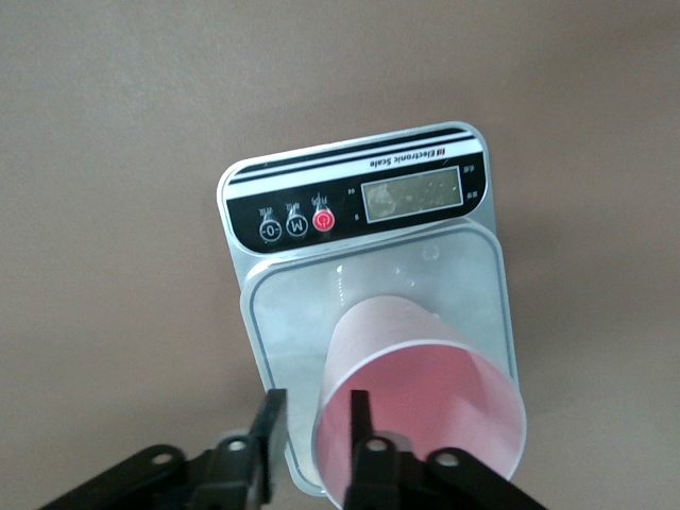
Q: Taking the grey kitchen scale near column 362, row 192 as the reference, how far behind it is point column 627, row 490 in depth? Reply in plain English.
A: By about 9.0 cm.
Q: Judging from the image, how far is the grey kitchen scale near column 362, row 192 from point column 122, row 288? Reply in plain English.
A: They're about 15.5 cm apart.
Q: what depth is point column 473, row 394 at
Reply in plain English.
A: Point column 473, row 394 sits about 19.3 cm away.
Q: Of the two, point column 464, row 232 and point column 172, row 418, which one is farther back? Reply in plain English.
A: Point column 172, row 418 is deeper.
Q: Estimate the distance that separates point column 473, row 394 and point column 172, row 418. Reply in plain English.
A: 19.4 cm
